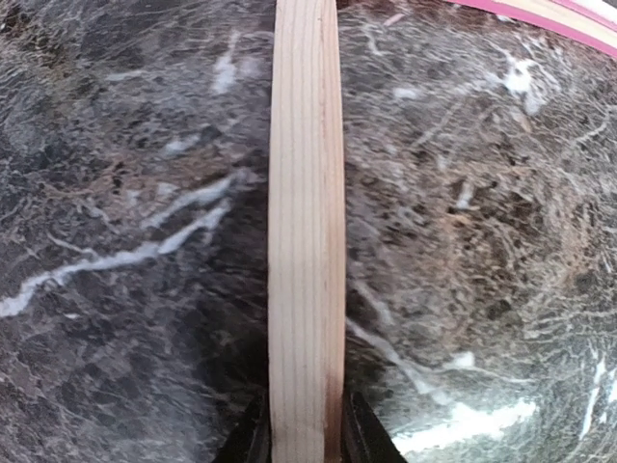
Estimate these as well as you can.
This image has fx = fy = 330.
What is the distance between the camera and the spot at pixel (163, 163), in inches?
4.0 inches
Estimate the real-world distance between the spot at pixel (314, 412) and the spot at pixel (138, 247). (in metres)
0.076 metres
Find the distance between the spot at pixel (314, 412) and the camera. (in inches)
3.4 inches
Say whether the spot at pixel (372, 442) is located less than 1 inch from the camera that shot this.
No
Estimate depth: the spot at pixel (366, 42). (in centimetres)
10.5 centimetres
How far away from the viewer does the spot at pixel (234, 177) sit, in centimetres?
10.1 centimetres
